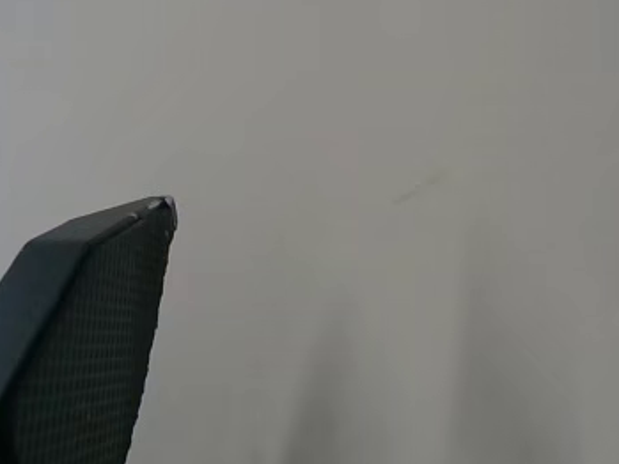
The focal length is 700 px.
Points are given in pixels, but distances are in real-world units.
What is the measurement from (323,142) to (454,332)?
0.210 feet

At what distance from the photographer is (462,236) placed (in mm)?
162

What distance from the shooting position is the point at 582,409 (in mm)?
134

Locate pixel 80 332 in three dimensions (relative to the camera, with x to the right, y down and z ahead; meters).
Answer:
(-0.023, 0.010, 0.073)

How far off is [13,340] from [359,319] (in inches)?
3.75

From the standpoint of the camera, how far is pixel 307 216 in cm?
17.0

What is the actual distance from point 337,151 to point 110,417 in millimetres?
113

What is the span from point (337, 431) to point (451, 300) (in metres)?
0.04

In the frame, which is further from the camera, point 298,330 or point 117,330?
point 298,330

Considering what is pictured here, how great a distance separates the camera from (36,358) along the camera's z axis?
0.07 meters

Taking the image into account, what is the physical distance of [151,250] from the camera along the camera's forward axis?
9.6 cm

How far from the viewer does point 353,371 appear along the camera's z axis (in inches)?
5.77

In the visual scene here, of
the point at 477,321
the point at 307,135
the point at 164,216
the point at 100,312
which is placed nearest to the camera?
the point at 100,312

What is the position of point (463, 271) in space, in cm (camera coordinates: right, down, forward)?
(3.4, 0.9, 15.6)

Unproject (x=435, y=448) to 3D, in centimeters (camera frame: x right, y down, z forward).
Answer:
(2.4, 4.1, 13.5)

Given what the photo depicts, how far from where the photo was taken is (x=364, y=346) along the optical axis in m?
0.15

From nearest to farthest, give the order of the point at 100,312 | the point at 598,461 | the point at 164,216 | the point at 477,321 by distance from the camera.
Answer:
the point at 100,312
the point at 164,216
the point at 598,461
the point at 477,321

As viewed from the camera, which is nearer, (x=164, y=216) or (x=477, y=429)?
(x=164, y=216)

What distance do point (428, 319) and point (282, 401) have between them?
0.114 feet

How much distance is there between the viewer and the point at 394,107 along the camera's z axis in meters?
0.19

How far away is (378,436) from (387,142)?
7.7 centimetres

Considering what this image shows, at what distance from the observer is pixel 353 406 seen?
5.59 inches

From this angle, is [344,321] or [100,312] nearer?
[100,312]
